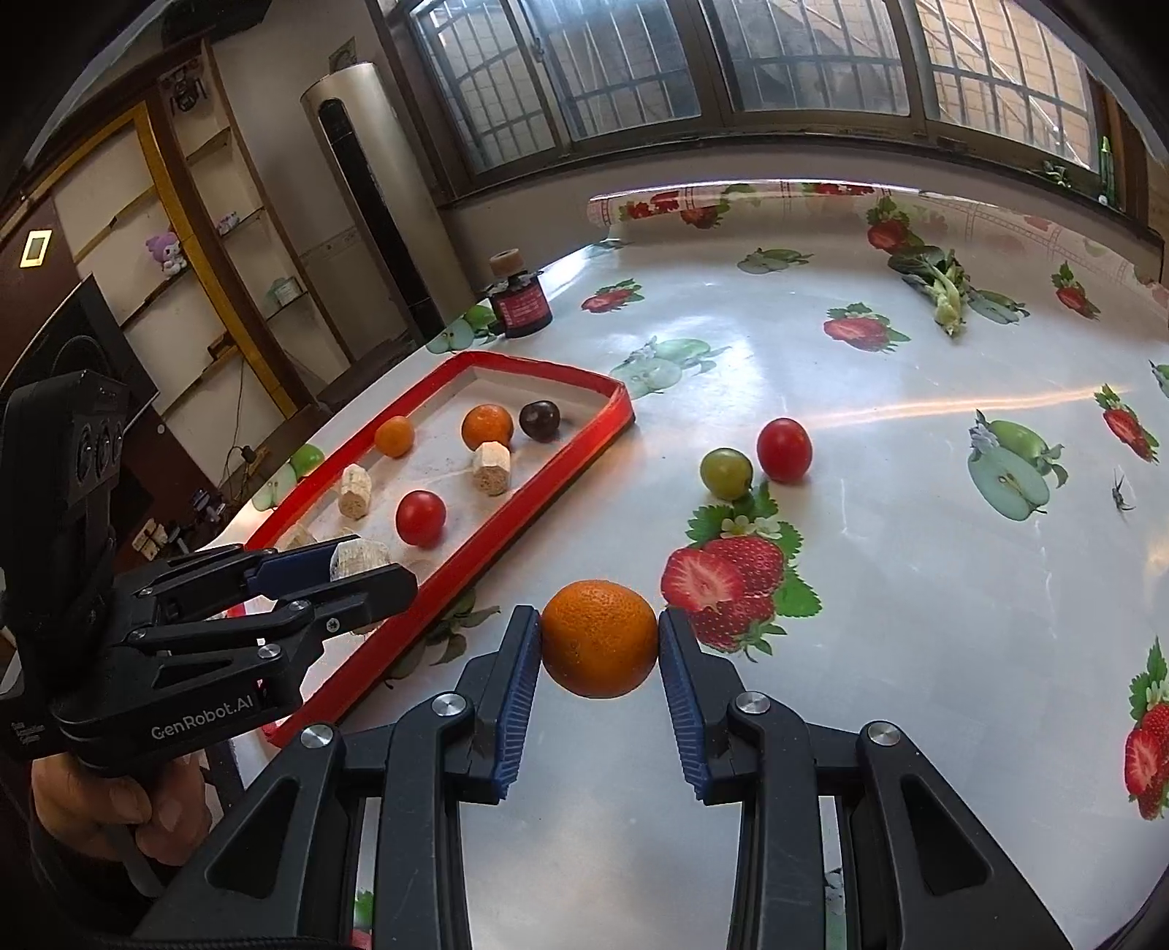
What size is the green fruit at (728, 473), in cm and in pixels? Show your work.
Actual size: about 2.7 cm
Edges: (711, 451), (744, 494)
Size in pixels = sqrt((744 - 711)^2 + (494 - 451)^2) = 54 px
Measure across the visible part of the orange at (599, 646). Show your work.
Actual size: about 3.2 cm
Edges: (599, 580), (599, 697)
Size in pixels = 697 - 580 = 117 px
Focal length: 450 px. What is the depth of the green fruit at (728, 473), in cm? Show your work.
Depth = focal length * actual size / size in pixels = 450 * 2.7 / 54 = 22.5 cm
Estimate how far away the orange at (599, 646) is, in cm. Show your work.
Depth = focal length * actual size / size in pixels = 450 * 3.2 / 117 = 12.3 cm
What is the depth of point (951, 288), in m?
0.270
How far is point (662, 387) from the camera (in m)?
0.316
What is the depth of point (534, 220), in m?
1.585
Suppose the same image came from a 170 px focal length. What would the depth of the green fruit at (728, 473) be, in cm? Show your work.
Depth = focal length * actual size / size in pixels = 170 * 2.7 / 54 = 8.5 cm
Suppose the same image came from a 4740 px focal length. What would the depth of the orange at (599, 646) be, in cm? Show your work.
Depth = focal length * actual size / size in pixels = 4740 * 3.2 / 117 = 129.6 cm
